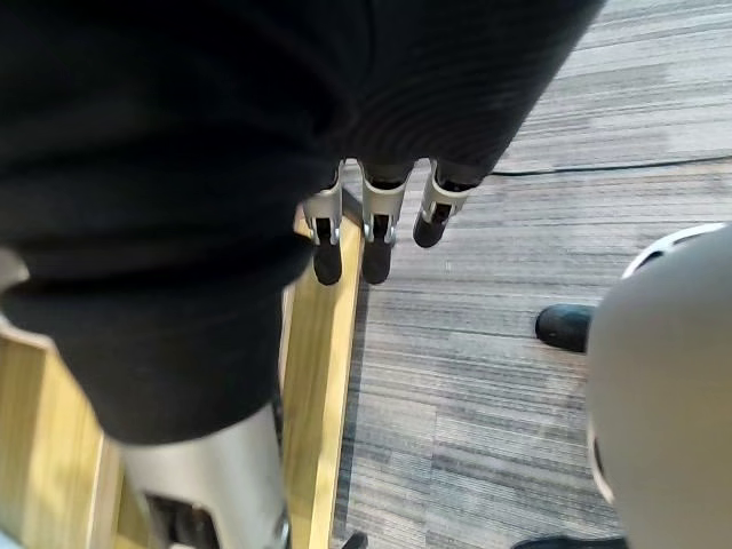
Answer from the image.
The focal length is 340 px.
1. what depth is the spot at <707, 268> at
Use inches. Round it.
Roughly 6 inches.
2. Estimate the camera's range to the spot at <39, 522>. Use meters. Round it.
Roughly 0.24 meters.
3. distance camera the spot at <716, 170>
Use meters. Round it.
Roughly 0.44 meters.
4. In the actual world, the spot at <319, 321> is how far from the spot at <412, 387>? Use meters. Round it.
Roughly 0.19 meters.
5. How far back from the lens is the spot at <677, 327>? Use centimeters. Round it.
Roughly 15 centimeters.
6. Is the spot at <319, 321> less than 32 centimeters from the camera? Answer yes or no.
No.
